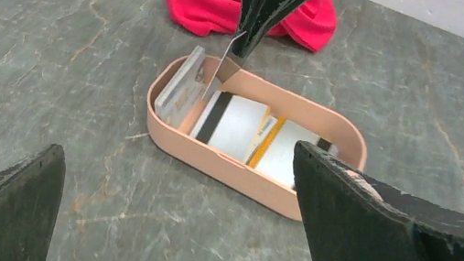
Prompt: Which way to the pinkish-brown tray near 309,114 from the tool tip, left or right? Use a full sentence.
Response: Compared with the jaws, the pinkish-brown tray near 309,114 is off to the right.

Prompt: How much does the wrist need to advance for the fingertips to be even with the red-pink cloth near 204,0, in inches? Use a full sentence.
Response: Along the tool axis, the red-pink cloth near 204,0 sits beyond the tool tip by 12.1 in.

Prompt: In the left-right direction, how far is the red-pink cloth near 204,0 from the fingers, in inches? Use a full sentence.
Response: The lateral move that lines the hand up with the red-pink cloth near 204,0 is 1.2 in right.

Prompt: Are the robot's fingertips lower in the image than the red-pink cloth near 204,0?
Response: Yes.

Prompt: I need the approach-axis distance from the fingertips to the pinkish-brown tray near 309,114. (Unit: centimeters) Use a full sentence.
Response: Moving straight along its axis, the tool tip reaches the level of the pinkish-brown tray near 309,114 after 14.6 cm.

